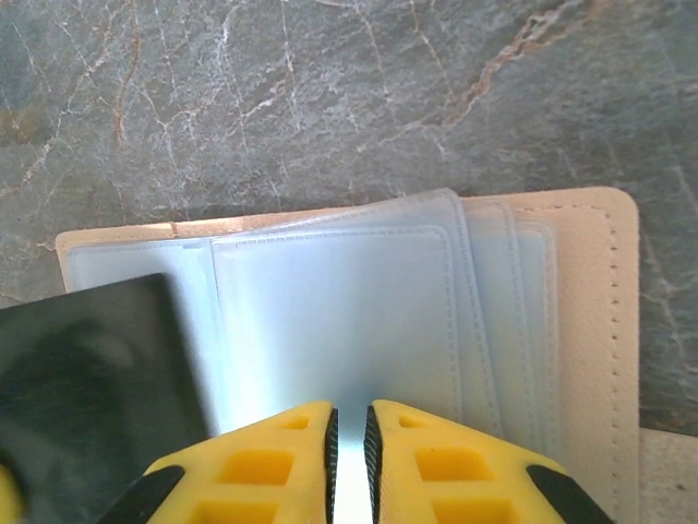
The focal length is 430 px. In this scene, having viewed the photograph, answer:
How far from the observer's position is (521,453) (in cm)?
6.6

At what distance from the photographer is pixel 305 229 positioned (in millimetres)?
92

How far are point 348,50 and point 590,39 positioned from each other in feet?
0.142

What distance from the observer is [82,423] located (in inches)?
4.06

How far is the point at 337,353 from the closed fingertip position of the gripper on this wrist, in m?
0.015

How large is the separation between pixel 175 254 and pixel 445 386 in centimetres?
7.7

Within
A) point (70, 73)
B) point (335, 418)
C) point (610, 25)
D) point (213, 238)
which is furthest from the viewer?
point (70, 73)

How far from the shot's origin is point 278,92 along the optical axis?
0.094 m

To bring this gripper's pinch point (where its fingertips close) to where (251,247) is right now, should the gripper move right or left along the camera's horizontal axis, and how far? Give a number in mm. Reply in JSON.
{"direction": "left", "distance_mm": 24}

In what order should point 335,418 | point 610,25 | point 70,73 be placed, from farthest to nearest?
1. point 70,73
2. point 335,418
3. point 610,25

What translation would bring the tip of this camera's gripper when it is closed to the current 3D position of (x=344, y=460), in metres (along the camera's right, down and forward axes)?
(-0.003, 0.013, 0.008)

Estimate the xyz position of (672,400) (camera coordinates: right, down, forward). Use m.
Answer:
(0.053, 0.023, 0.070)

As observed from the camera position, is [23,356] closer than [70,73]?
Yes

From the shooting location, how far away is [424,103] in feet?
0.262

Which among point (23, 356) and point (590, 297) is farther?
point (23, 356)

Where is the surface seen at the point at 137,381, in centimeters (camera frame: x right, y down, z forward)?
(-5.5, 3.2, 10.9)

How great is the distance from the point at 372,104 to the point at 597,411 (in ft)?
0.230

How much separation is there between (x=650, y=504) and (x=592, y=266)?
0.139ft

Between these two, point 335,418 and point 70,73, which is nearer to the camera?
point 335,418

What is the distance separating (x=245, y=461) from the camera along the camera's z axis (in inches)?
2.75

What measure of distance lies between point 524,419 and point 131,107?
12.4cm

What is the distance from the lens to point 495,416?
81 mm

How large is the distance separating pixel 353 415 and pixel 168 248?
6.6 cm

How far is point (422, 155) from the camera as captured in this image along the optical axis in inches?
3.22

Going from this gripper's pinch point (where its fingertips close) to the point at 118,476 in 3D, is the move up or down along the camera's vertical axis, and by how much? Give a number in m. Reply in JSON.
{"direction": "down", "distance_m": 0.020}

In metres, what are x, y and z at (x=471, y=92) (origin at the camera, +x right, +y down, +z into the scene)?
(0.021, -0.030, 0.076)

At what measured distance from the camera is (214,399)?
11.7 centimetres
